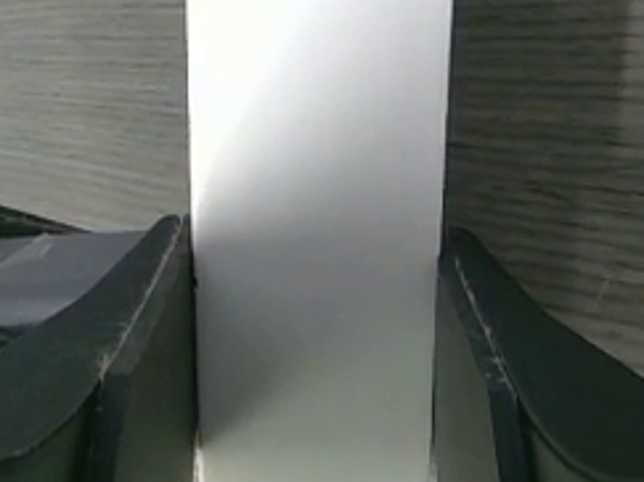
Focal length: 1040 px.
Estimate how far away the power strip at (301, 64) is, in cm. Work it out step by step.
Real size ≈ 3.0 cm
Edges: (189, 64), (449, 64)
Size in pixels = 449 − 189 = 260 px
Distance from the camera = focal length × real size / size in pixels = 1040 × 3.0 / 260 = 12.0 cm
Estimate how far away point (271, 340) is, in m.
0.131
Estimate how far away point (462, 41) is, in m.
0.165
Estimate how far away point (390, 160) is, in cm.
12.4
